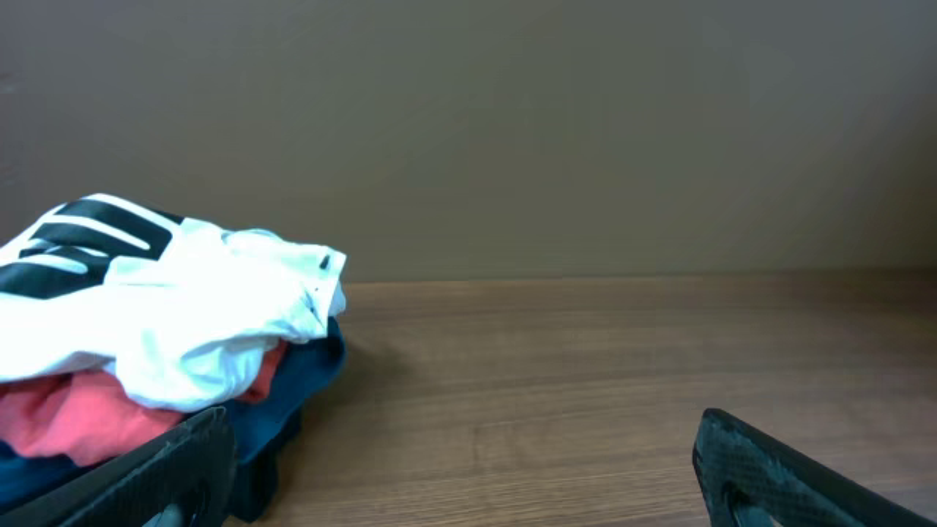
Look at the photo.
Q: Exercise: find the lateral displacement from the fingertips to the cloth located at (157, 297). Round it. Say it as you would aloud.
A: Left: twenty centimetres.
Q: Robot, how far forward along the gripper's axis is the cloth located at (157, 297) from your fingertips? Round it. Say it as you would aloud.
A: Nineteen centimetres.
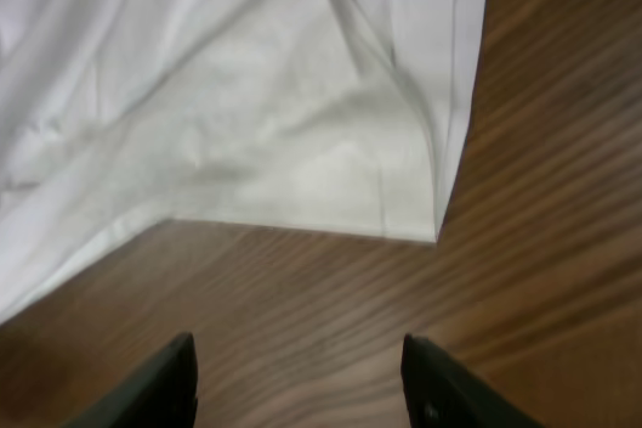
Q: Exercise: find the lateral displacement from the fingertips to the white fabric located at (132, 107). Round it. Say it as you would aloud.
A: Left: ten centimetres.
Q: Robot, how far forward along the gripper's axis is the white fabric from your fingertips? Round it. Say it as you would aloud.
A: Fourteen centimetres.
